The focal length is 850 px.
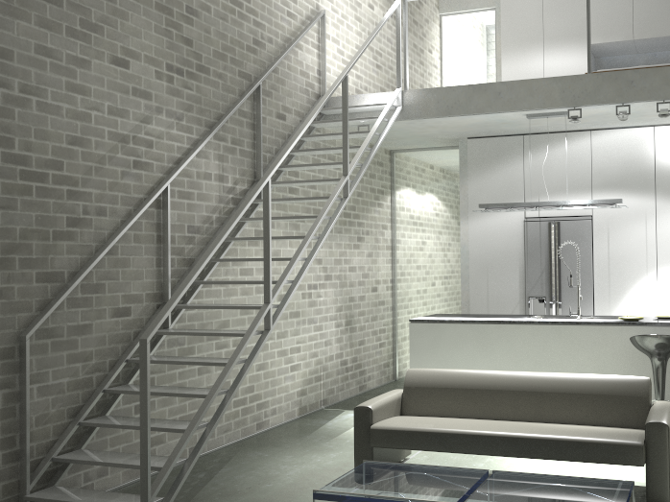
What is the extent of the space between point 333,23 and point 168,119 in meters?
3.50

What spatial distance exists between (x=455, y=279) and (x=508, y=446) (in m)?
5.33

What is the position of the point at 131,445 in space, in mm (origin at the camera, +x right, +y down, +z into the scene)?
(-1434, 1373, 6075)

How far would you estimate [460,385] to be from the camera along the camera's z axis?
6295 mm

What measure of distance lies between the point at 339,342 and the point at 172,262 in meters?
3.28

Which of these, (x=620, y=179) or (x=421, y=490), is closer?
(x=421, y=490)

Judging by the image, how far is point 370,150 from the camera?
8007mm

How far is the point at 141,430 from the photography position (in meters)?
4.75

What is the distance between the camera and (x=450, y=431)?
5616 mm

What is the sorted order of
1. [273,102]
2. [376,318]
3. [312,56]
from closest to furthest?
[273,102] → [312,56] → [376,318]

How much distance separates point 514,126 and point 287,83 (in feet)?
8.42

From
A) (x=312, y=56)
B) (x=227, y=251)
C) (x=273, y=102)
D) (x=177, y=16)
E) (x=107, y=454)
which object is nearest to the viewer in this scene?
(x=107, y=454)

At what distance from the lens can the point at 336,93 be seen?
373 inches

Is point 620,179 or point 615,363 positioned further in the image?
point 620,179

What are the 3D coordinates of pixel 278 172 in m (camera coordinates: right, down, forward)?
(-0.53, -0.75, 8.12)

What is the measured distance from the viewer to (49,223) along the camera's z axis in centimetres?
537

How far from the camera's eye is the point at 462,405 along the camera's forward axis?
20.5 ft

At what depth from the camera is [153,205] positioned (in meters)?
6.35

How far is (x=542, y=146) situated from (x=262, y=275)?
12.4 ft

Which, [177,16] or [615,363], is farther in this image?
[615,363]

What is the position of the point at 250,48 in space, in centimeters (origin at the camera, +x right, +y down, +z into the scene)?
(-76, -183, 771)

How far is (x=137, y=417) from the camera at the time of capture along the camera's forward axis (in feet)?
20.2

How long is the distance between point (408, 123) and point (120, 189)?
383 cm
